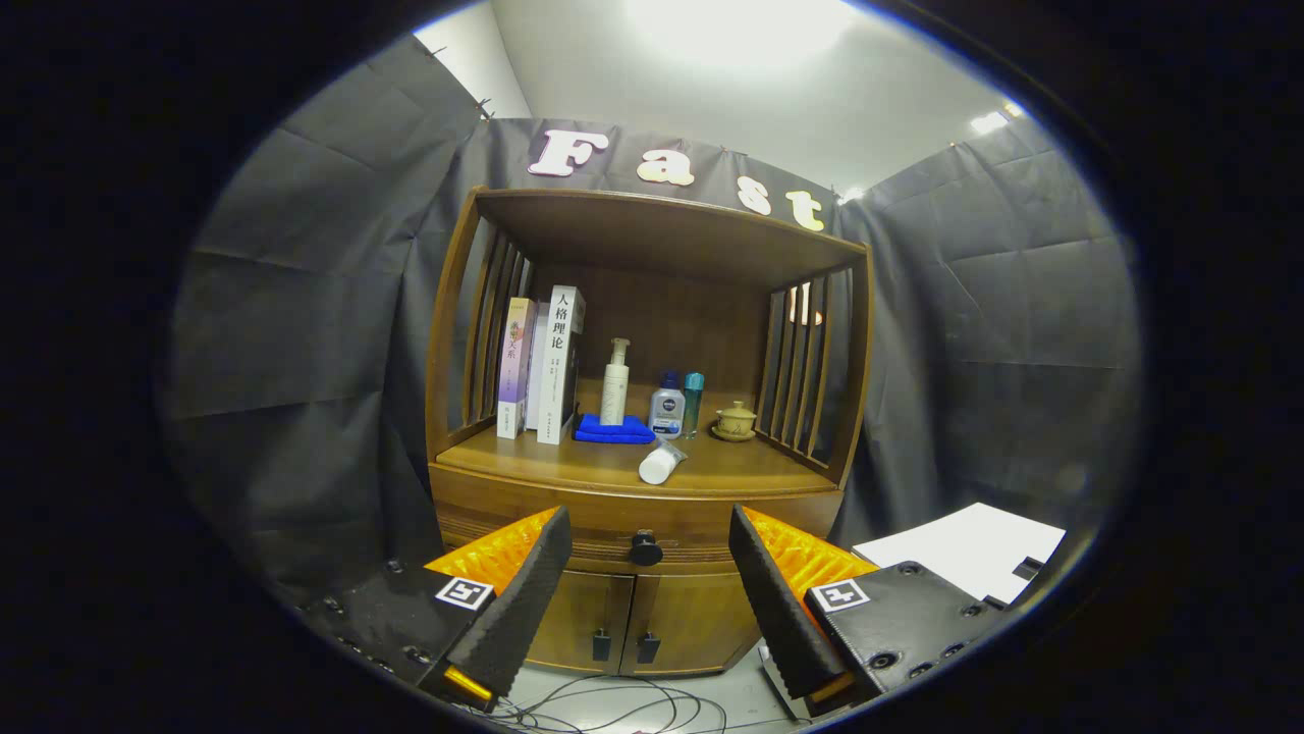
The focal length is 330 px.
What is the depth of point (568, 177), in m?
0.993
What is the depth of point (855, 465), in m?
0.998
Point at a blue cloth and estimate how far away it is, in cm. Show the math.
Pixel: (632, 431)
Endpoints: (578, 428), (650, 430)
Size in the image = √((650 − 578)² + (430 − 428)²) = 72 px
Actual size ≈ 12.0 cm
Depth = focal length × actual size / size in the image = 330 × 12.0 / 72 = 55.0 cm
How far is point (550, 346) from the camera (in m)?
0.469
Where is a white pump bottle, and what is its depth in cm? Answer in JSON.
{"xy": [617, 373], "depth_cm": 58.9}
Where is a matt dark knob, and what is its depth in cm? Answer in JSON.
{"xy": [645, 554], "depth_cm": 31.5}
